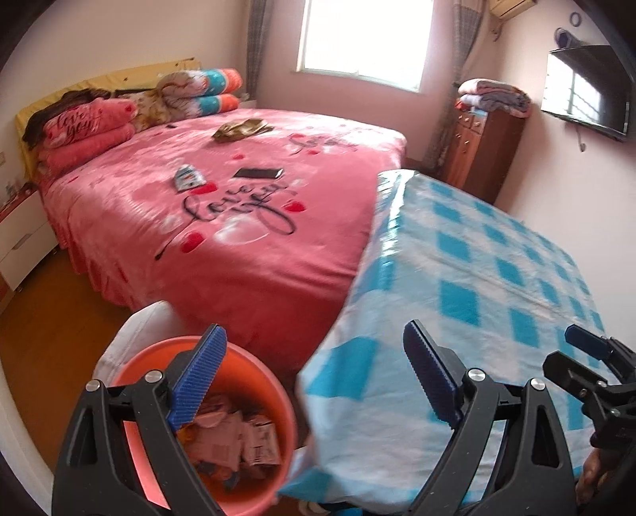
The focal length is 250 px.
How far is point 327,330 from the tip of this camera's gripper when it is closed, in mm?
232

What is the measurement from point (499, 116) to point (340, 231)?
1.578 meters

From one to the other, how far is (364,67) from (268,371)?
9.883 ft

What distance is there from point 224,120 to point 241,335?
4.807 ft

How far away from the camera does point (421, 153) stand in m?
2.397

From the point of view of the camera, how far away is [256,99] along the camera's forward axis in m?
2.562

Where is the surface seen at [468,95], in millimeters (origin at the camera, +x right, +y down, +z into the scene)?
(1165, -1244, 1249)

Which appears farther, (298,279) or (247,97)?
(247,97)

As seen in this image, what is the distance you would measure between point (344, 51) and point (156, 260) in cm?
295.9

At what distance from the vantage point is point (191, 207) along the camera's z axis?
0.508 metres

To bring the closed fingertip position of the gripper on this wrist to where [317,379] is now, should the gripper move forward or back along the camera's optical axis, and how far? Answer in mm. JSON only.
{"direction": "forward", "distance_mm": 57}

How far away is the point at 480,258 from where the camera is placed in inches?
11.92

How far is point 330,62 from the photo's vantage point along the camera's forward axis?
2.162m

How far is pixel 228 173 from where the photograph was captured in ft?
2.221

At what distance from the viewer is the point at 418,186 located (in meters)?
0.451

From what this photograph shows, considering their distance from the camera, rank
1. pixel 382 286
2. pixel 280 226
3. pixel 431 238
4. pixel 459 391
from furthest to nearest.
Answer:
pixel 280 226, pixel 431 238, pixel 382 286, pixel 459 391

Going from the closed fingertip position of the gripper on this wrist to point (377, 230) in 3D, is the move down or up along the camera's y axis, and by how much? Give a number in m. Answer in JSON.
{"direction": "up", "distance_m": 0.078}

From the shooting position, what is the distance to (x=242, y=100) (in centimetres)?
221.7

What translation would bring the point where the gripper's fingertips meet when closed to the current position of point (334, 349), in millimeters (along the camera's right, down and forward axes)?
(19, 48, 83)

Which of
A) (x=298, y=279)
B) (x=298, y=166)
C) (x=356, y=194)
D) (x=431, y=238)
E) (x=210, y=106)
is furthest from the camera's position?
(x=210, y=106)

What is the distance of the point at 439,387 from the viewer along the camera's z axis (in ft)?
0.234

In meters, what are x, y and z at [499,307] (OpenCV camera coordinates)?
(0.231, 0.060, 0.235)

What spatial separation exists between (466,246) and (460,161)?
69.68 inches

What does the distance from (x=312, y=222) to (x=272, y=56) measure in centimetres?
296.4

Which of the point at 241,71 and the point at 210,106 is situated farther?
the point at 241,71

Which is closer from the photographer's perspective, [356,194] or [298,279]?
[298,279]

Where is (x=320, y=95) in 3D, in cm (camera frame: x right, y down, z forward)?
(6.7, -191.0, 236.9)
